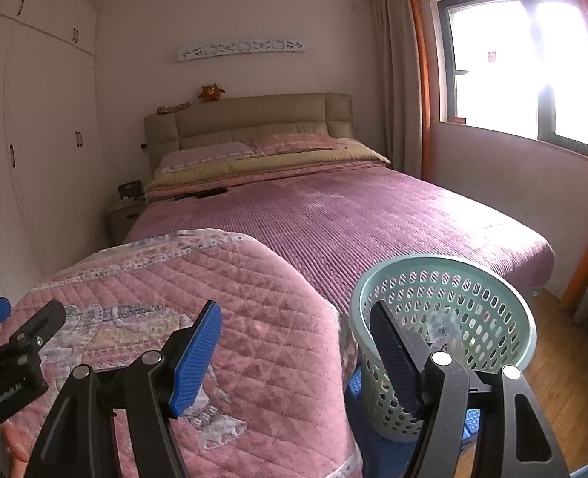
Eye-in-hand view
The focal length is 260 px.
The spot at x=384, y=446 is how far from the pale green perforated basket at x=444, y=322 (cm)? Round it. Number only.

25

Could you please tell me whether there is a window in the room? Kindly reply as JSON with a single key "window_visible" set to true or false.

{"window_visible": true}

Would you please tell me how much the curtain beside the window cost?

I'm sorry, but the photo can't show what the curtain cost.

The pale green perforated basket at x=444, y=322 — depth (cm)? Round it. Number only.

38

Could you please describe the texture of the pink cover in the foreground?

Quilted, with stitched lines

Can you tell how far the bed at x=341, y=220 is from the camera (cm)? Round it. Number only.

101

